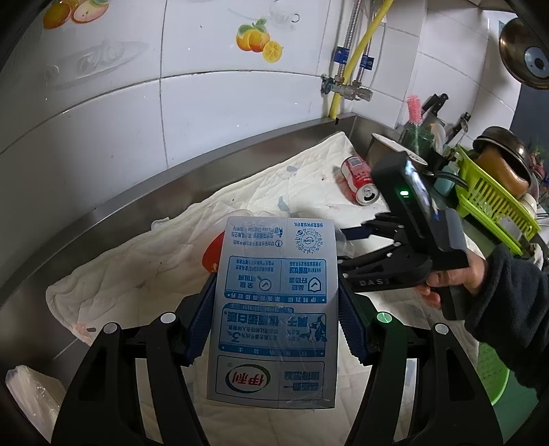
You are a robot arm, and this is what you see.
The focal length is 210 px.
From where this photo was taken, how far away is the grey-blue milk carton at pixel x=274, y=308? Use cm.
9.5 cm.
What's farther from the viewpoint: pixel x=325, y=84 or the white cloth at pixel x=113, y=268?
Pixel x=325, y=84.
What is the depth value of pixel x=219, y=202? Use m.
0.272 m.
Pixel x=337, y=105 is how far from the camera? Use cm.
47.8 cm.
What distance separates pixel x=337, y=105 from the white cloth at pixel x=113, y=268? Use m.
0.571 m.
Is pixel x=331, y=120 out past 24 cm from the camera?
Yes.
